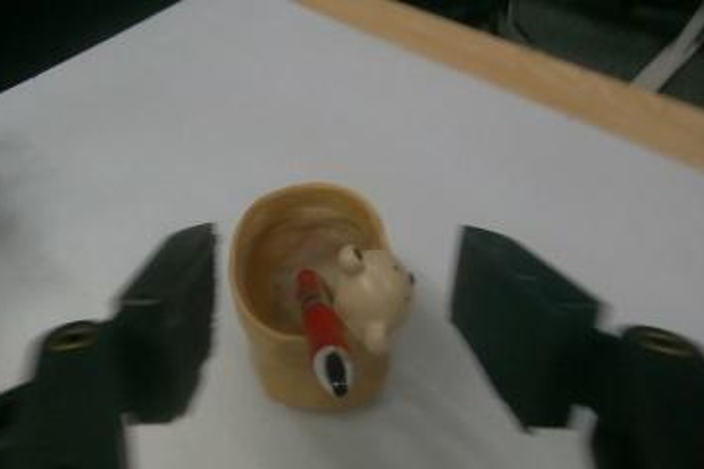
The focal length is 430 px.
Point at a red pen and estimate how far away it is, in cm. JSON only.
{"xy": [329, 348], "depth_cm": 12.1}
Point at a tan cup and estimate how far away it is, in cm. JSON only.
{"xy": [306, 219], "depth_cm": 20.8}
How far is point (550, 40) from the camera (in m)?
1.51
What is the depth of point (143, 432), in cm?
21.3
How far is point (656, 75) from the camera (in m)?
1.33
